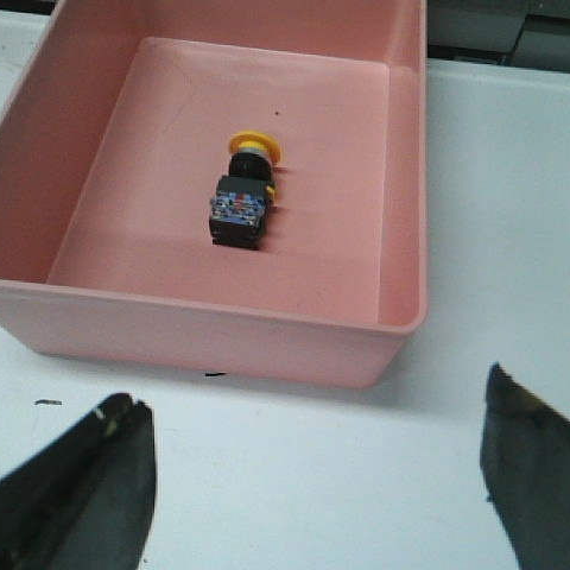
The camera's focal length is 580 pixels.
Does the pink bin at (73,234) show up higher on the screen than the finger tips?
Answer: Yes
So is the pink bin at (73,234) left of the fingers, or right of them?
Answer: Left
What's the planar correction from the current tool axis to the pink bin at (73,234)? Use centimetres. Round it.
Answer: Left: 16 centimetres; down: 5 centimetres
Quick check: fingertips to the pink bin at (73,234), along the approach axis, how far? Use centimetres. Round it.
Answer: 29 centimetres
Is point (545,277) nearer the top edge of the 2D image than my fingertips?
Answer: Yes
